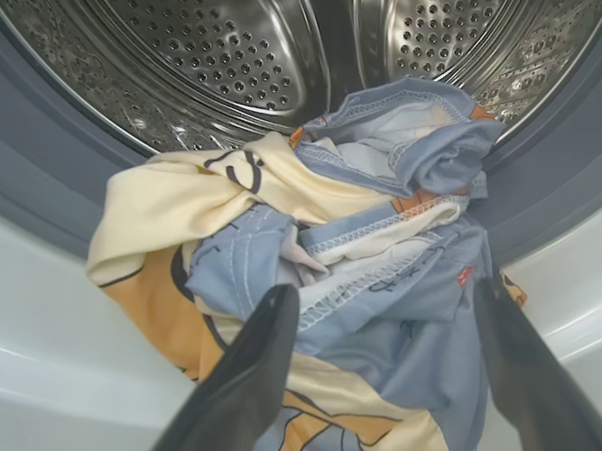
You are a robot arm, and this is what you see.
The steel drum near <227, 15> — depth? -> about 0.497 metres
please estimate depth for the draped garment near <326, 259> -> about 0.174 metres
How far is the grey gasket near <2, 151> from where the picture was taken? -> about 0.173 metres
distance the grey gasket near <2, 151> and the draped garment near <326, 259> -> about 0.118 metres
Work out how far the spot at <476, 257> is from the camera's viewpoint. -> about 0.178 metres
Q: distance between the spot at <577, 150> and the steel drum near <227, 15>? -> about 0.418 metres
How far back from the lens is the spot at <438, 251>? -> about 0.173 metres
